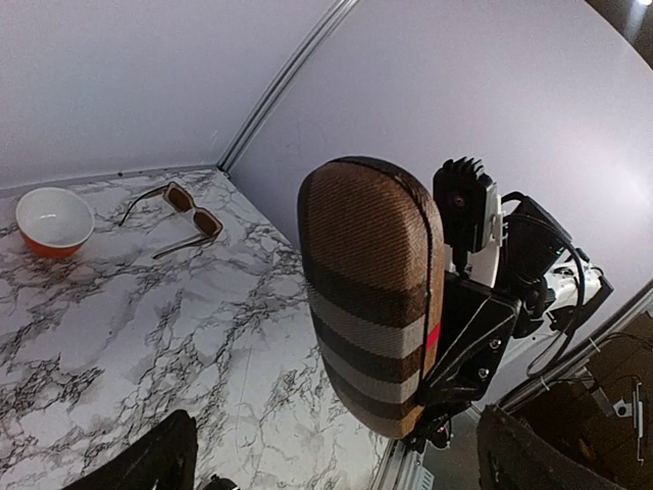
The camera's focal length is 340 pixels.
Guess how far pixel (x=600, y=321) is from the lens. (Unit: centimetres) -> Somewhere near 66 centimetres.
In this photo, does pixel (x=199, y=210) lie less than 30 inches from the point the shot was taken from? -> Yep
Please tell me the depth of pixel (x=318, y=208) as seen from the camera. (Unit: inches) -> Its depth is about 5 inches.
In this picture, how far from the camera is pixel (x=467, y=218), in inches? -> The depth is 8 inches.
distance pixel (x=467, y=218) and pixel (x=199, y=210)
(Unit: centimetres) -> Close to 55 centimetres.
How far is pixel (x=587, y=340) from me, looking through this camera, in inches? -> Pixel (x=587, y=340) sits about 27 inches away.
